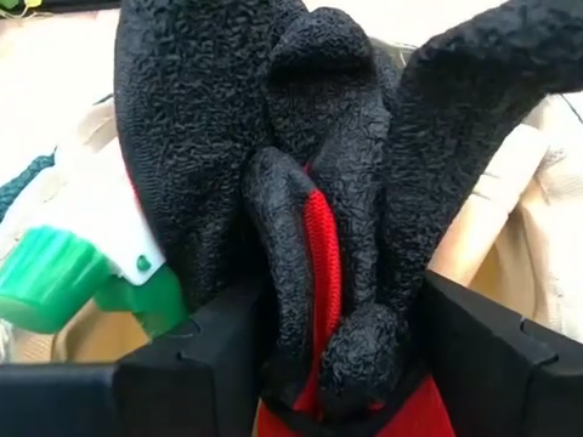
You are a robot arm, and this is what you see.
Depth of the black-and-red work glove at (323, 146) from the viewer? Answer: 90 mm
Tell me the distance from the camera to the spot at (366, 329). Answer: 82 mm
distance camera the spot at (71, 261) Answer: 83 mm
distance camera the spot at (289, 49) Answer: 84 mm
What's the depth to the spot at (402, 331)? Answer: 88 mm
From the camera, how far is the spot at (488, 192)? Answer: 109 mm
